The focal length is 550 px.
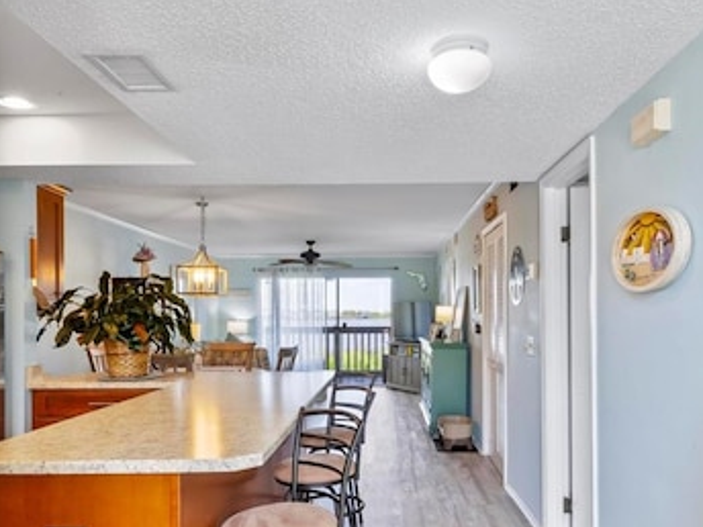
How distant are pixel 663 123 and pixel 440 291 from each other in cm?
769

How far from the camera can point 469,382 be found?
5.66 metres

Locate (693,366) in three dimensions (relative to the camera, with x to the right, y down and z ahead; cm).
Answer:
(104, 32, 158)

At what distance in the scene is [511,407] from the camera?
3.83m

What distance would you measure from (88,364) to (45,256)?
150 centimetres

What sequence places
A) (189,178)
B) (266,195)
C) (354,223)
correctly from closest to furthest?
(189,178)
(266,195)
(354,223)

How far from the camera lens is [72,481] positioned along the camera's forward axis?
156 centimetres

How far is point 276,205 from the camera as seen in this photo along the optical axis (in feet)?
18.3

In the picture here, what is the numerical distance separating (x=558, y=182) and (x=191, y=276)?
339 centimetres

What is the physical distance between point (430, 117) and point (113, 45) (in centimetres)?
116

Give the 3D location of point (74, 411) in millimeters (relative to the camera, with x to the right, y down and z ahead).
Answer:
(-1650, 907, 3369)

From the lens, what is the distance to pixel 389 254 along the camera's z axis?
9.77 m

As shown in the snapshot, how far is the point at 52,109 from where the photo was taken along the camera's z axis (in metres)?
3.01

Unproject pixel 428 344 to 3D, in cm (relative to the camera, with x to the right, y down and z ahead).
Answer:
(92, 97, 635)

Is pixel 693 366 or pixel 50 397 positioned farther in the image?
pixel 50 397

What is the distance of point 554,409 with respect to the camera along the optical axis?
9.98ft

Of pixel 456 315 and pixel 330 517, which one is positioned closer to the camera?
pixel 330 517

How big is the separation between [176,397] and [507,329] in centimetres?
240

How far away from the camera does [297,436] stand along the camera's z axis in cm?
212

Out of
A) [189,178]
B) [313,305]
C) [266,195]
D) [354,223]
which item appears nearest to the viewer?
[189,178]

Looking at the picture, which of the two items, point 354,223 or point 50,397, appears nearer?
point 50,397

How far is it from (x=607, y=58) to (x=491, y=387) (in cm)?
357

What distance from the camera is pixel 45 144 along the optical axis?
308 cm
